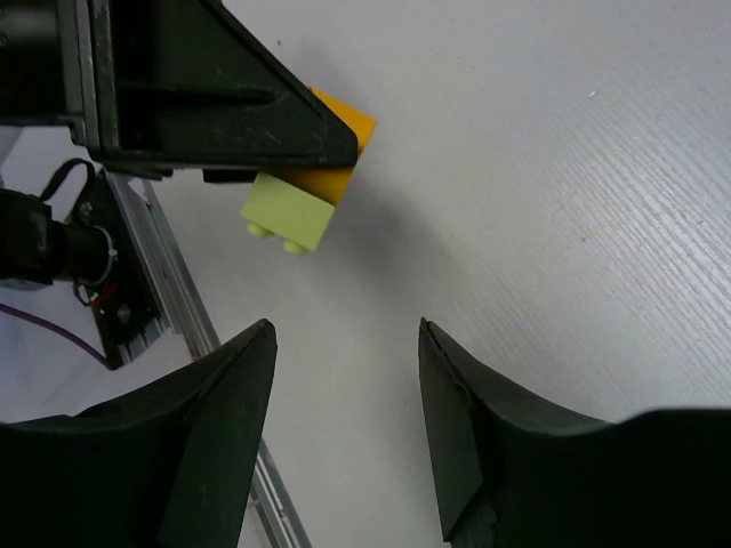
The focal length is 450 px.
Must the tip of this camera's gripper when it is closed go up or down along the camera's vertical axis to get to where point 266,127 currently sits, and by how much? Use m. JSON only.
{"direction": "up", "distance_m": 0.071}

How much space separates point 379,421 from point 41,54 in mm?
280

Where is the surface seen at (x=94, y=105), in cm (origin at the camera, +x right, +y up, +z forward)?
(-8.4, 5.4, 13.6)

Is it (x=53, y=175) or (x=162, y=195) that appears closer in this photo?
(x=162, y=195)

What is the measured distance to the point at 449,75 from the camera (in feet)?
1.05

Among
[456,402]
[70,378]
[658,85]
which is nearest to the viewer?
[456,402]

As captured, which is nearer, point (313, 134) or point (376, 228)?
point (313, 134)

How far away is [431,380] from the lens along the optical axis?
12.2 cm

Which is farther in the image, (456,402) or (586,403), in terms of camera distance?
(586,403)

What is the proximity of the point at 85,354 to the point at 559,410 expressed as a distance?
573 millimetres

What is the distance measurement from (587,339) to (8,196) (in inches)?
18.88

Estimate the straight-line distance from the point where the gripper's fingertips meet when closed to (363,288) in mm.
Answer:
193

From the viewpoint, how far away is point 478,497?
74 millimetres

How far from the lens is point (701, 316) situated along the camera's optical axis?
0.775 feet

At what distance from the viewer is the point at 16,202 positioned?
395mm

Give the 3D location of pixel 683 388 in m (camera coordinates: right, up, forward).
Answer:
(0.171, -0.058, 0.238)

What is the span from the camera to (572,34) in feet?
0.92

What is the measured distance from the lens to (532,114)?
28.9cm

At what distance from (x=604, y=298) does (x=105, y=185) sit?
52.2cm

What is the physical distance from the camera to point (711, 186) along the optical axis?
0.783ft

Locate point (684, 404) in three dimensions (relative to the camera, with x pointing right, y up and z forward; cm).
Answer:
(17.1, -6.6, 23.7)

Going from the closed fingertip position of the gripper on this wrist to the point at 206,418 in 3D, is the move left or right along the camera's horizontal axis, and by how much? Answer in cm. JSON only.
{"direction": "left", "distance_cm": 2.4}

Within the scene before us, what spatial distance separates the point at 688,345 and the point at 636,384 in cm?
3.3

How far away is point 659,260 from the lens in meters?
0.25

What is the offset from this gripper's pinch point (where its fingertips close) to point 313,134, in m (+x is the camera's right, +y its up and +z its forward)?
(-0.012, 0.069, 0.010)

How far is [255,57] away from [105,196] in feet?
1.45

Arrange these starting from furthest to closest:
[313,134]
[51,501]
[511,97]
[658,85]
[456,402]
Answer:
1. [511,97]
2. [658,85]
3. [313,134]
4. [456,402]
5. [51,501]
